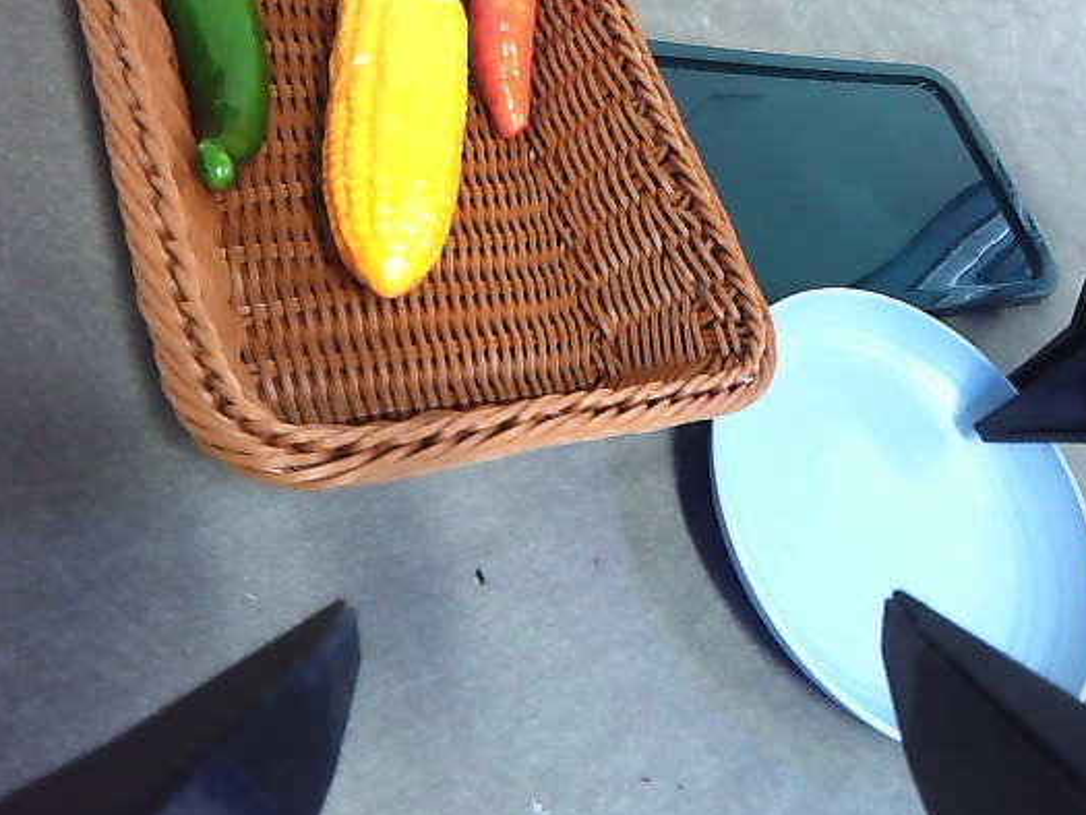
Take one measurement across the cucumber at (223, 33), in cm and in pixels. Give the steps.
Physical span ~ 2.8 cm
Opposite edges: (176, 45), (260, 24)
Span in the image = sqrt((260 - 176)**2 + (45 - 24)**2) = 87 px
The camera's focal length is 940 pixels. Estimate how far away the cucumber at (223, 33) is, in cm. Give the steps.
Depth = focal length * physical span / span in the image = 940 * 2.8 / 87 = 30.3 cm
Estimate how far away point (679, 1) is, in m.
0.51
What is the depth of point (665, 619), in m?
0.34
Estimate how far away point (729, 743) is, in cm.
32.6
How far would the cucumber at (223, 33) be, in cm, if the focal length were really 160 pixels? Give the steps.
Depth = focal length * physical span / span in the image = 160 * 2.8 / 87 = 5.1 cm
